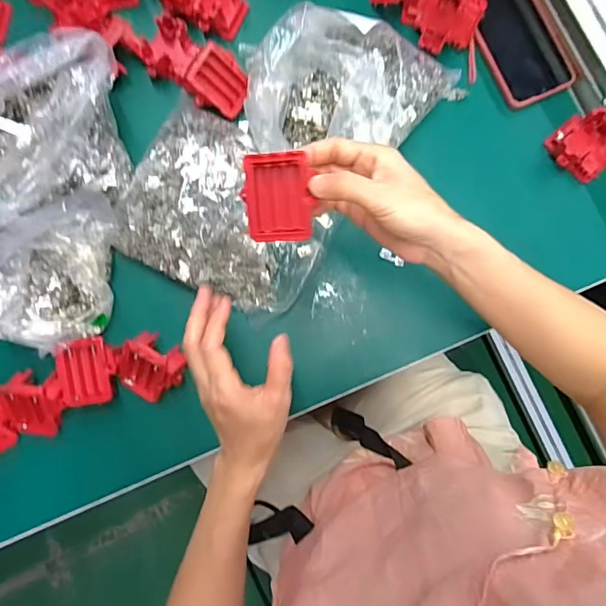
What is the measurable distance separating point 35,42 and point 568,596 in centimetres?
53.0

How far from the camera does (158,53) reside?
1.699ft

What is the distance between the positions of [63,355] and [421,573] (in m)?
0.38

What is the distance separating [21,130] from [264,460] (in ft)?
1.34

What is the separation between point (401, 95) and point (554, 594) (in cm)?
43.0

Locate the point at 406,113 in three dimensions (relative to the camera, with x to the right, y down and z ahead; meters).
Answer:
(0.108, -0.198, 0.477)

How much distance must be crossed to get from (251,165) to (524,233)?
35.0 centimetres

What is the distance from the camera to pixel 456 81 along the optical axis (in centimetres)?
50.9

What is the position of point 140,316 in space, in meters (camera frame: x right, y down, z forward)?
(-0.173, 0.015, 0.493)

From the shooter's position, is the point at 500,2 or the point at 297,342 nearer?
the point at 297,342

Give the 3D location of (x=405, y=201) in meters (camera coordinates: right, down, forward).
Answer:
(0.075, -0.075, 0.335)

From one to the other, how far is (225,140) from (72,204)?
0.534ft

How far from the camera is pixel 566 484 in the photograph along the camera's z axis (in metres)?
0.33

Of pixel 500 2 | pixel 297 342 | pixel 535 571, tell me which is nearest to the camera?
pixel 535 571

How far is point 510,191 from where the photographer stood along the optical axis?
53.1cm

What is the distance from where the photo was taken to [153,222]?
1.536ft

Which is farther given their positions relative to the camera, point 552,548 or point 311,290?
point 311,290

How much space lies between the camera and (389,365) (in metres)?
0.49

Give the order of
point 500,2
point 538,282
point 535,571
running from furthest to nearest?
1. point 500,2
2. point 538,282
3. point 535,571

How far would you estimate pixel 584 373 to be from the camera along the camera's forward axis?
0.37 m

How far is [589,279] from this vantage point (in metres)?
0.49

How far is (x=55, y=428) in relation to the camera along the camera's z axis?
483 millimetres

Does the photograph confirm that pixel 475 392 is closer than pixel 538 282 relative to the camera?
No
